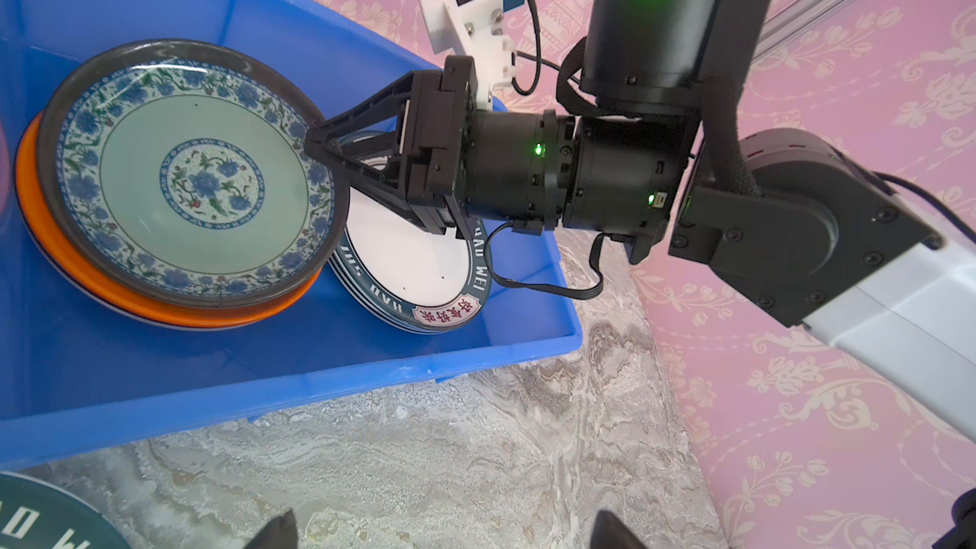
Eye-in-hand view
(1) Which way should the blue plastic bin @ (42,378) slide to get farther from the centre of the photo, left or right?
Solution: Left
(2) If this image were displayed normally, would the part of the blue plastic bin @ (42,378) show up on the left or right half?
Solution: Left
